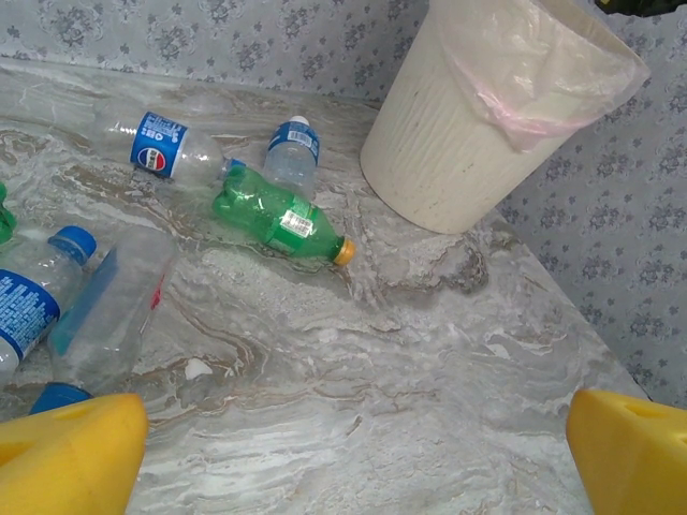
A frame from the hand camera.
(1) To bring the blue-labelled bottle @ (41, 273) to the green bottle @ (280, 219), should the robot move it toward the left or the right side of the image?
a) right b) left
Solution: a)
(2) If the robot picked up the blue-labelled bottle @ (41, 273) and set it down at the green bottle @ (280, 219), would the object move farther from the camera or closer to the camera?
a) farther b) closer
Solution: a)
